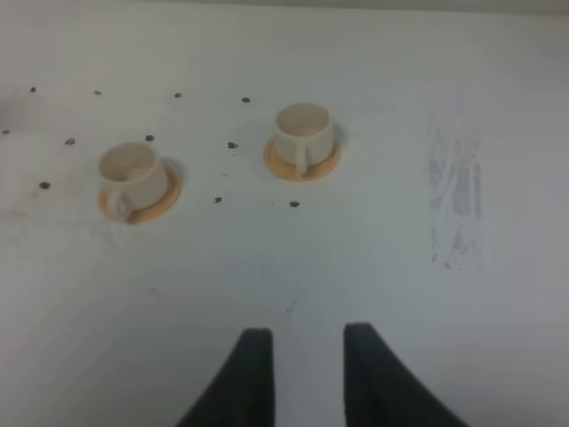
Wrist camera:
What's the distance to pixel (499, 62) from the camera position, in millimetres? 453
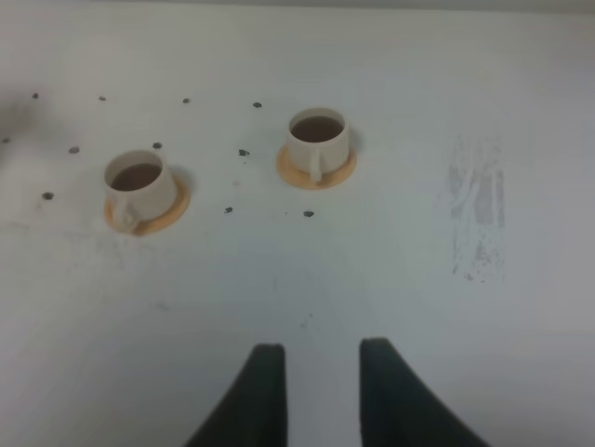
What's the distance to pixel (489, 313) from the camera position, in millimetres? 415
